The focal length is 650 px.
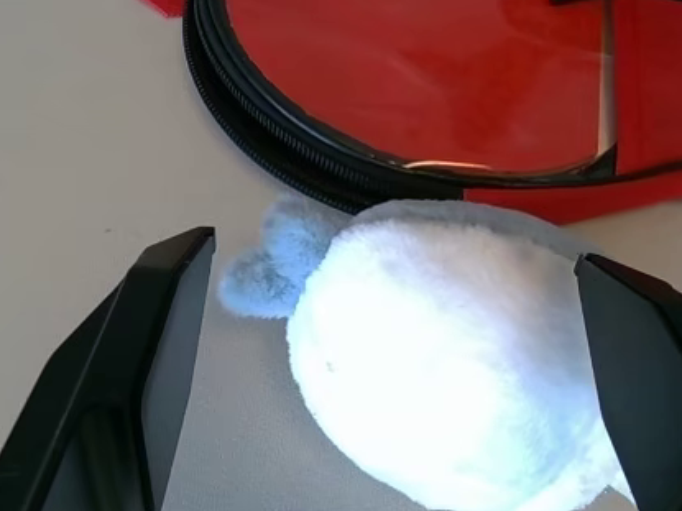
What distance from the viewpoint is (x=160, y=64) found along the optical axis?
233 mm

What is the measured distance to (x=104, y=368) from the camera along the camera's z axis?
0.08m

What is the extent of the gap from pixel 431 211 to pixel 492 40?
120 mm

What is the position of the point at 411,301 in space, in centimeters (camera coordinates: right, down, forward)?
(1.5, 1.0, 14.0)

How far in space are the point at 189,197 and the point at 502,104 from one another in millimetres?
113

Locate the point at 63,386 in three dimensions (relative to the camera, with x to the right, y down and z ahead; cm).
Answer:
(-3.4, 1.6, 8.0)

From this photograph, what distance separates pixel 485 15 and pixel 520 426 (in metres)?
0.17

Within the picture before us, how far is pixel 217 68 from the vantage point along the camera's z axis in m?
0.22

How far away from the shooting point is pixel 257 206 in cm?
21.4

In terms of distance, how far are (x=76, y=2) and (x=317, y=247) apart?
0.514ft

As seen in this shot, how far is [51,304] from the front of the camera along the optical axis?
0.19 m

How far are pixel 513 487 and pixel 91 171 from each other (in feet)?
0.52

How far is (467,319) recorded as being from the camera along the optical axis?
0.14m

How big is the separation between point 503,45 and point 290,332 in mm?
142

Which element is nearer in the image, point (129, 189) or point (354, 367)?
point (354, 367)

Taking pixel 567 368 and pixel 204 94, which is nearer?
pixel 567 368

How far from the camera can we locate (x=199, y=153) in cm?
22.0

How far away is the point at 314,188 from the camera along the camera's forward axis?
0.677ft

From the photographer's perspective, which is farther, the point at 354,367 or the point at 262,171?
the point at 262,171

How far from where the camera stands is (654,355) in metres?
0.10

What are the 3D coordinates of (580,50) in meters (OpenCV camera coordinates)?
(0.090, -0.077, 0.240)
